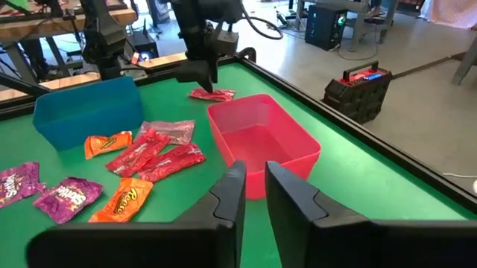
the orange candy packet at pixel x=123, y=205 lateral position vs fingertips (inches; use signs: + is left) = 6.6
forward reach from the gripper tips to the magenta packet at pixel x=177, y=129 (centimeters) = 35.4
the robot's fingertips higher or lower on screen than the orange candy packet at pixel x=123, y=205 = higher
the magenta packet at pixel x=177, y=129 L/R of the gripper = left
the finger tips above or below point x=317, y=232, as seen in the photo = above
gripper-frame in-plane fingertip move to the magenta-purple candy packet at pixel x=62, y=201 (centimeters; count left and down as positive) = (26.3, 15.9)
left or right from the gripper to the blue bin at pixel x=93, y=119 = left
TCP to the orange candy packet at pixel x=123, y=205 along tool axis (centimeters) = 18.2
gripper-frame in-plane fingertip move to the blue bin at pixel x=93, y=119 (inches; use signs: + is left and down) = (10.8, 3.0)
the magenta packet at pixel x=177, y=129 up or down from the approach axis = down
